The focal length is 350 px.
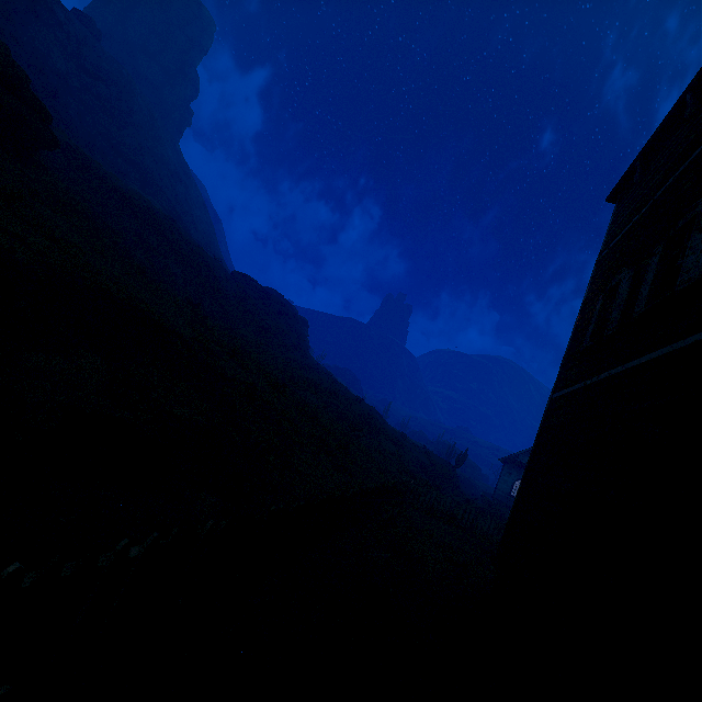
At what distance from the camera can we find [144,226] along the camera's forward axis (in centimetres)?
2561

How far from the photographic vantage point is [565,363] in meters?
8.64

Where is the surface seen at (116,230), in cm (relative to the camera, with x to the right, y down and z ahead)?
(-1416, -726, 2122)

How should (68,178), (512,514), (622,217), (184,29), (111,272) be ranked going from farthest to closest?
(184,29) > (68,178) > (111,272) > (622,217) > (512,514)

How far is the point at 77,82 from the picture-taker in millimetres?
35844

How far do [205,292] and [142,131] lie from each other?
104 ft

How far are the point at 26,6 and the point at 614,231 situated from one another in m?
47.9

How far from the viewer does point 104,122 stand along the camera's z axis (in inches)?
1531

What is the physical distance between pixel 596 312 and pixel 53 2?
52837 mm

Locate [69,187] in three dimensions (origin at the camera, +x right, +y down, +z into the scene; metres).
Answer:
(-15.09, -8.80, 18.83)

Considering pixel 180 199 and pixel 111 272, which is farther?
pixel 180 199

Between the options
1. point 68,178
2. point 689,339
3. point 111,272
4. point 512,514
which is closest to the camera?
point 689,339

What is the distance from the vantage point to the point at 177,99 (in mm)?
59125

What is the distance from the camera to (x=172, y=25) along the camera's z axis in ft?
190

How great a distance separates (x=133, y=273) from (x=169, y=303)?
87.3 inches

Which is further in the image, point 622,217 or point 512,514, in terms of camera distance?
point 622,217

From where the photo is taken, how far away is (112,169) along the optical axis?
3381 centimetres

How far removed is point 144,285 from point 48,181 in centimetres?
675

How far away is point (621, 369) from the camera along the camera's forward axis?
5.60 m

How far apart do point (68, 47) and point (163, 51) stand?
1121 inches

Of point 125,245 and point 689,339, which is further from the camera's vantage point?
point 125,245

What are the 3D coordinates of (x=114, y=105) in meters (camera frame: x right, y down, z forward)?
(-27.63, -28.66, 41.03)

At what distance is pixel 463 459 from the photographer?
38000mm
